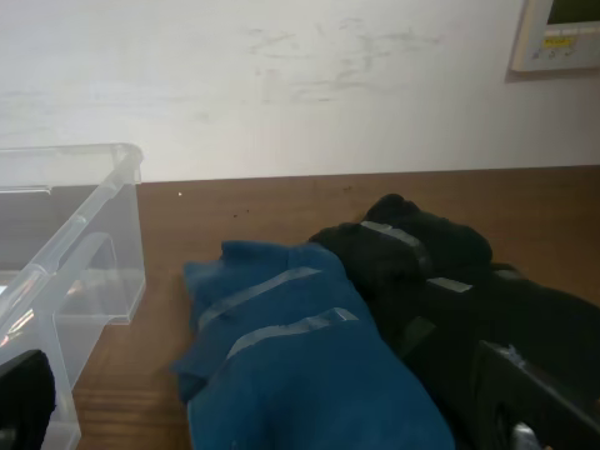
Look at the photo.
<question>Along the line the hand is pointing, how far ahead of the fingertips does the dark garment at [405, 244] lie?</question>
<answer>approx. 246 mm</answer>
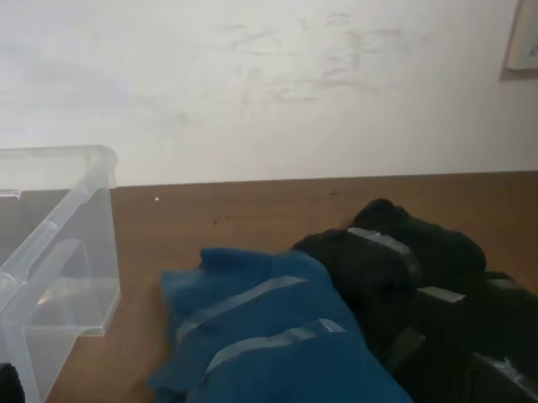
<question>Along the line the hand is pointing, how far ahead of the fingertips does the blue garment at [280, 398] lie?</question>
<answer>approx. 77 mm</answer>
